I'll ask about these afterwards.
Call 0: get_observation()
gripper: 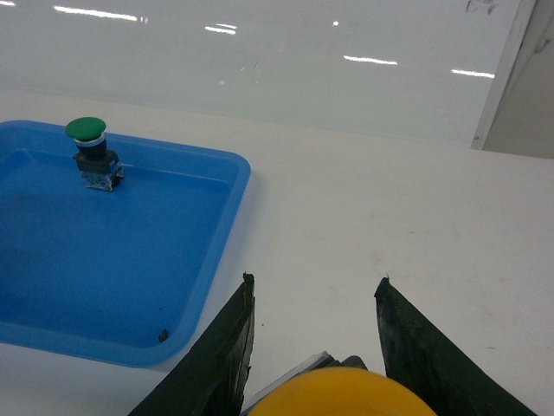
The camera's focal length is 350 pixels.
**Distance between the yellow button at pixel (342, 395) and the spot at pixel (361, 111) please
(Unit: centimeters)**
54.0

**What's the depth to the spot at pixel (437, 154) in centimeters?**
52.3

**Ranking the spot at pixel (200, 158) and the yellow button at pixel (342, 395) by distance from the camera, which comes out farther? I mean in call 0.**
spot at pixel (200, 158)

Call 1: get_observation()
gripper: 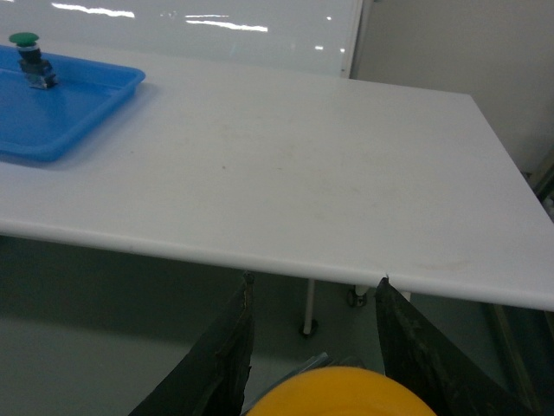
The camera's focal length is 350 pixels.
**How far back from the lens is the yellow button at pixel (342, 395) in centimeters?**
6.2

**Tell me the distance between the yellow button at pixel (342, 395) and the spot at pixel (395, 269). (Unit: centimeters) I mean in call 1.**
31.9

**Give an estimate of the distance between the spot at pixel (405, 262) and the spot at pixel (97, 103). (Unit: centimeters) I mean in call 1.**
50.8

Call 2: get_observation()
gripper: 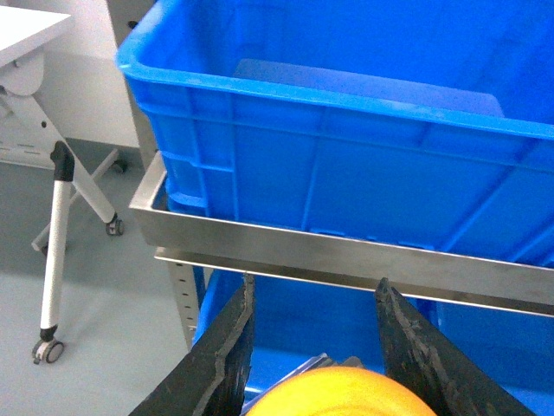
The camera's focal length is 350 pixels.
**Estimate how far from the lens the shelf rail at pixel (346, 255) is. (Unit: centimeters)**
34.1

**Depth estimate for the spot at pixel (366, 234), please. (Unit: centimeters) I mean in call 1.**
39.3

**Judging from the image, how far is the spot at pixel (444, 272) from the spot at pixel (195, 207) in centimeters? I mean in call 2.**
25.1

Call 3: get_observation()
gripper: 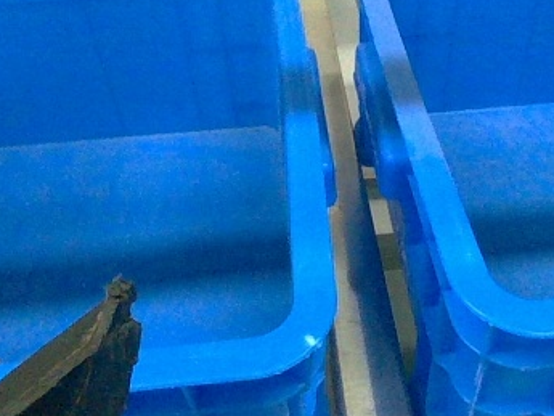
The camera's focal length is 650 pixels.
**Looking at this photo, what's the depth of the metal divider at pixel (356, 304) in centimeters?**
39.8

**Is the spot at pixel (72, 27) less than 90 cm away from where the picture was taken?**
yep

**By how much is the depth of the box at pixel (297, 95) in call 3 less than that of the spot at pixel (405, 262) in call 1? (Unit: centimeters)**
5.9

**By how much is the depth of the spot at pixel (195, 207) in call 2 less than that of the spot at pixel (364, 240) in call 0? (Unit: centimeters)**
5.8

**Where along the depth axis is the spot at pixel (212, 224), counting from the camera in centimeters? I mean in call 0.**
37.5

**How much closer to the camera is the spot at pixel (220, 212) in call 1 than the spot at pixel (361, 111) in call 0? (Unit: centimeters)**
15.4

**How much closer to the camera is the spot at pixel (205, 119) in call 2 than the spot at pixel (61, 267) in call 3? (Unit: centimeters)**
22.7

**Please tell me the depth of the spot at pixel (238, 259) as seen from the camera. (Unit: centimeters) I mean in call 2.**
38.7

